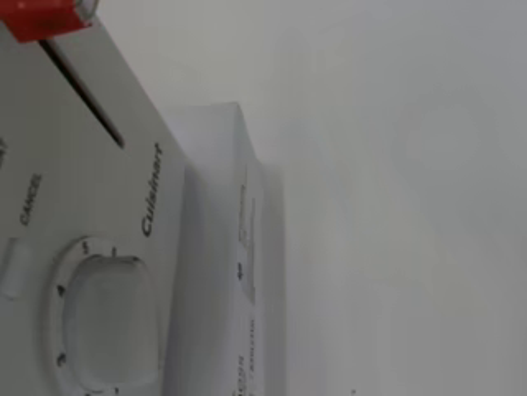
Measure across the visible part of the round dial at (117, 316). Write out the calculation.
Actual size ≈ 3.2 cm
Endpoints: (48, 316), (157, 316)
Size in the image = 157 - 48 = 109 px
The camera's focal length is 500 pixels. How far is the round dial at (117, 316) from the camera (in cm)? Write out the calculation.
Distance = focal length * actual size / size in the image = 500 * 3.2 / 109 = 14.7 cm
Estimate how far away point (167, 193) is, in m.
0.220
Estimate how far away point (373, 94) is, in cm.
34.1
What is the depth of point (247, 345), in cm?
22.9
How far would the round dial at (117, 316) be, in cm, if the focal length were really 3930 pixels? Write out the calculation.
Distance = focal length * actual size / size in the image = 3930 * 3.2 / 109 = 115.4 cm
